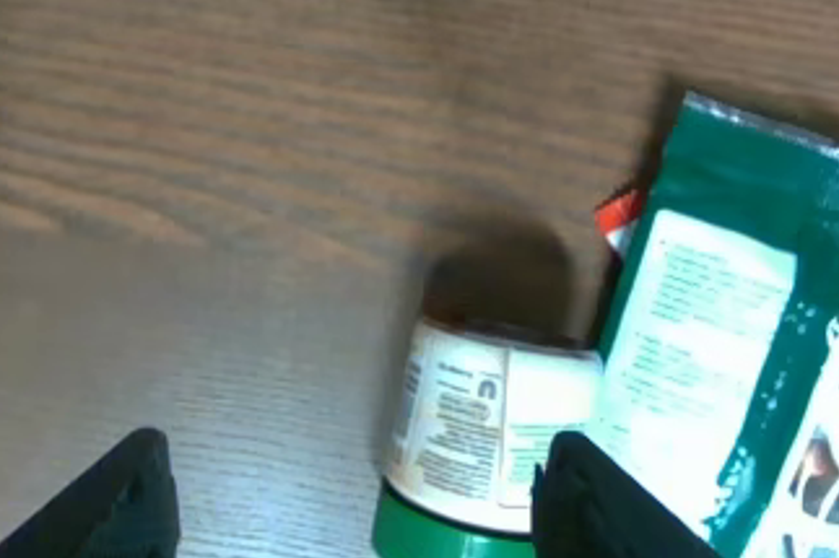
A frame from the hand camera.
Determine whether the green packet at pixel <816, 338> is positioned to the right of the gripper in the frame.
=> yes
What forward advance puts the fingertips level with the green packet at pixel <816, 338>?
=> 17.3 cm
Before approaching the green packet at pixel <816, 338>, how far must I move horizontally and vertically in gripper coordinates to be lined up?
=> right by 16.8 cm / down by 11.0 cm
